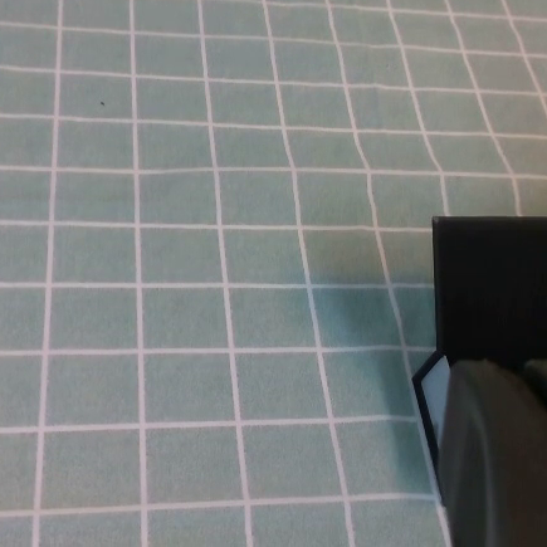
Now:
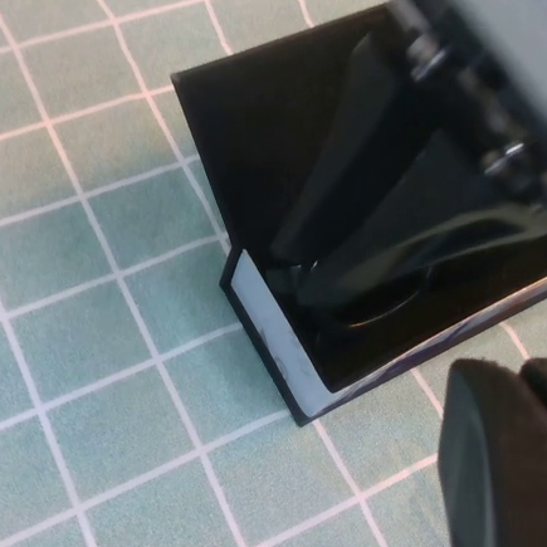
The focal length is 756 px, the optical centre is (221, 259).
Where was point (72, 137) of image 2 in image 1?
[313, 243]
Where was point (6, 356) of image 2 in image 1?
[226, 378]
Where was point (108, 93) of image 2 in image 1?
[349, 220]
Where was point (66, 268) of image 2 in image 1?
[283, 332]
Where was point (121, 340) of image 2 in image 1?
[308, 396]
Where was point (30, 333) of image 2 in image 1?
[246, 369]
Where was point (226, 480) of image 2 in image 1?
[359, 528]
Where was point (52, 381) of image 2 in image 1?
[252, 407]
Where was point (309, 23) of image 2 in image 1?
[519, 214]
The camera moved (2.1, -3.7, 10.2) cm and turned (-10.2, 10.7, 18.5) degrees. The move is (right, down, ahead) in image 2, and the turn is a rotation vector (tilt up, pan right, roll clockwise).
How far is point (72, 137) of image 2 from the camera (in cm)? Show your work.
Same point in image 1: (313, 243)
Lens distortion: small
With the camera's turn undone = (313, 243) rotated by (10.2, -10.7, -18.5) degrees = (142, 102)
Parallax in x = 142 − 72 = 70 px
Pixels from centre = 142 − 221 = -79 px
Depth = (focal length × move right − pixels from centre × move ahead) ÷ parallax = (756 × 2.1 − (-79) × 10.2) ÷ 70 = (1587.6 − (-805.8)) ÷ 70 = 2393.4 ÷ 70 = 34.2 cm
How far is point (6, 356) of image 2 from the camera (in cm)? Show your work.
Same point in image 1: (226, 378)
Lens distortion: small
With the camera's turn undone = (226, 378) rotated by (10.2, -10.7, -18.5) degrees = (102, 260)
Parallax in x = 102 − 6 = 96 px
Pixels from centre = 102 − 221 = -119 px
Depth = (focal length × move right − pixels from centre × move ahead) ÷ parallax = (756 × 2.1 − (-119) × 10.2) ÷ 96 = (1587.6 − (-1213.8)) ÷ 96 = 2801.4 ÷ 96 = 29.2 cm
